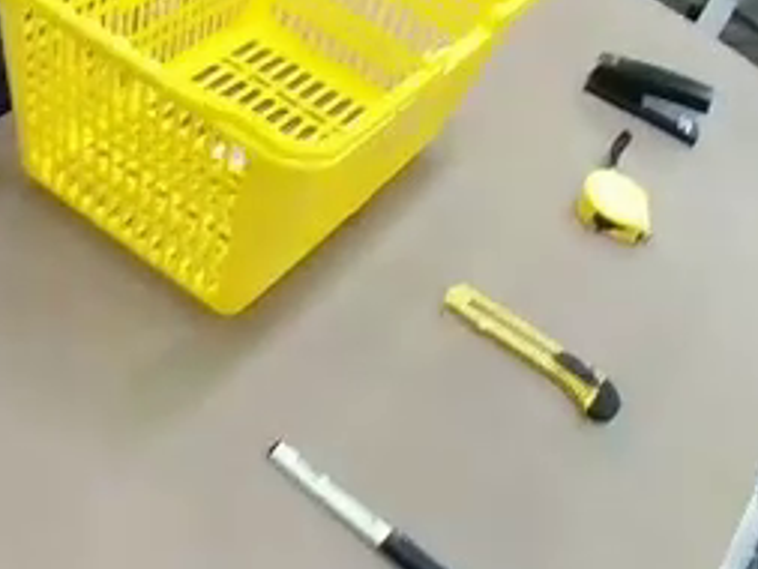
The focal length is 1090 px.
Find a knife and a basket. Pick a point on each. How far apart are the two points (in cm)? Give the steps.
Knife: pixel (531, 345), depth ≈ 74.1 cm
Basket: pixel (265, 31), depth ≈ 88.3 cm
Difference across the image ≈ 32.4 cm
Depth difference = 88.3 - 74.1 = 14.2 cm
Straight-line distance = sqrt(difference across the image^2 + depth difference^2) = sqrt(32.4^2 + 14.2^2) = 35.4 cm
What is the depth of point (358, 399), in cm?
69.0
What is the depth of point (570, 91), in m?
0.957
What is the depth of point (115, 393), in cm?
65.2
